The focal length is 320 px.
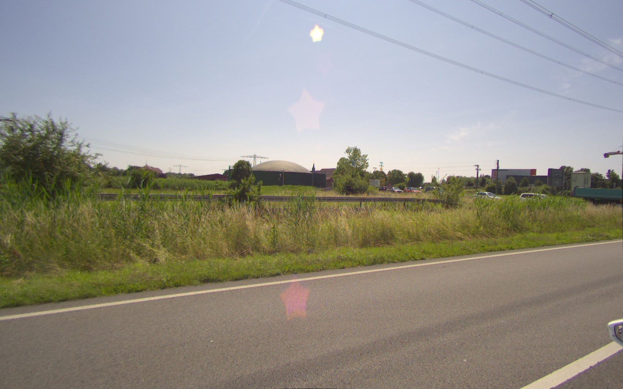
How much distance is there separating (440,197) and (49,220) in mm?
24348

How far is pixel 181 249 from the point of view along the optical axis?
737 cm

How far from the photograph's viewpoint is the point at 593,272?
6.54 metres

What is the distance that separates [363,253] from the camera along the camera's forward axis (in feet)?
25.0

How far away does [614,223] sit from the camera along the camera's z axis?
52.5 feet

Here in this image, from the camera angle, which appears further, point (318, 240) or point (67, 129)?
point (67, 129)

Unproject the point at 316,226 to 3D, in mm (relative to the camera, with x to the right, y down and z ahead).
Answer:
(80, 834, 9433)

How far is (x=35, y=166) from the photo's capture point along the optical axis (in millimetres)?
12303

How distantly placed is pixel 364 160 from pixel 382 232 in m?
70.9

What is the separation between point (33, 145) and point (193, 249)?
393 inches

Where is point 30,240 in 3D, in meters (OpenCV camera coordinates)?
(-5.42, 0.80, 6.12)

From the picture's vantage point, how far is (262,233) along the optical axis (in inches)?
368

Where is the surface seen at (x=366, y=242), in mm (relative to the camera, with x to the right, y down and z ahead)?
(1555, 1305, 9422)

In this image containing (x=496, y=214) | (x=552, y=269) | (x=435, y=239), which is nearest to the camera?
(x=552, y=269)

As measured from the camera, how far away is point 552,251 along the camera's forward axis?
923 centimetres

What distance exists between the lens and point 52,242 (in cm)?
602

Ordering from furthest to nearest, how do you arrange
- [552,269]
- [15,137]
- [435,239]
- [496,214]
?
[496,214], [15,137], [435,239], [552,269]

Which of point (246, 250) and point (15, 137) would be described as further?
point (15, 137)

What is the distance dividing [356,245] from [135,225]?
5.80 m

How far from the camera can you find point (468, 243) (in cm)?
957

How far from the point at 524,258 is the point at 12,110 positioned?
57.4 feet

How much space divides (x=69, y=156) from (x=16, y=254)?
8.57 meters
